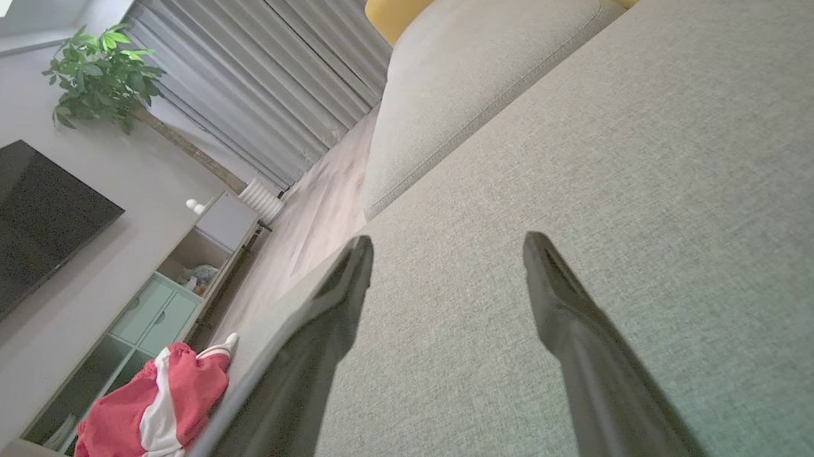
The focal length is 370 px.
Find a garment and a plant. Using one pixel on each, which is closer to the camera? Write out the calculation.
Garment: at (157, 404), depth ~ 38.9 cm
Plant: at (103, 78), depth ~ 262.4 cm
Comparison: 38.9 < 262.4
Answer: garment
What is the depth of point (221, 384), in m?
0.439
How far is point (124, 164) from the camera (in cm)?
281.6
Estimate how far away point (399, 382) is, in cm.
23.4
